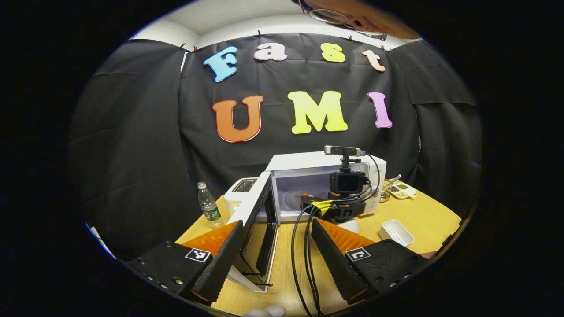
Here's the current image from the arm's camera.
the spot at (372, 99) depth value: 69.1 cm.
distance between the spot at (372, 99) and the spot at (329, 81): 31.6 cm.
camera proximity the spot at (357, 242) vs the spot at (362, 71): The spot at (357, 242).
